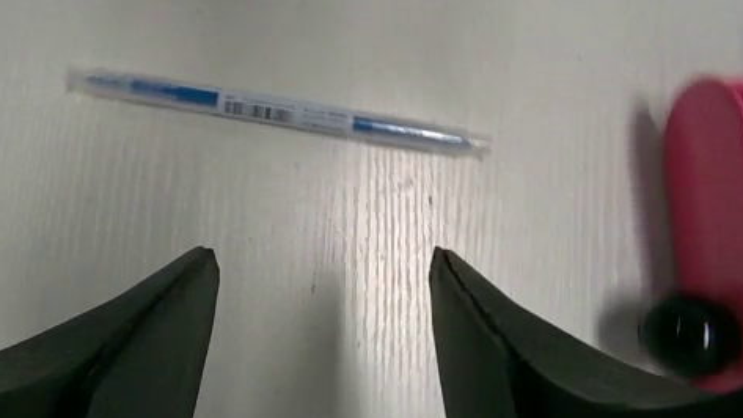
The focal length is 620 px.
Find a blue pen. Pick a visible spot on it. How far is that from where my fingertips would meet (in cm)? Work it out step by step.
Where the fingertips would meet: at (321, 265), depth ≈ 14.9 cm
Blue pen: at (250, 107), depth ≈ 22.5 cm
Ahead = object depth − fingertip depth = 22.5 − 14.9 = 7.6 cm
Right of the fingertips ≈ -2.9 cm
Down from the fingertips ≈ -4.9 cm
Distance = √(ahead² + right² + down²) = √(7.6² + (-2.9)² + (-4.9)²) = 9.5 cm
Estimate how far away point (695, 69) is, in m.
0.252
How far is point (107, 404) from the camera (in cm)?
8.4
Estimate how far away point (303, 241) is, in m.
0.221
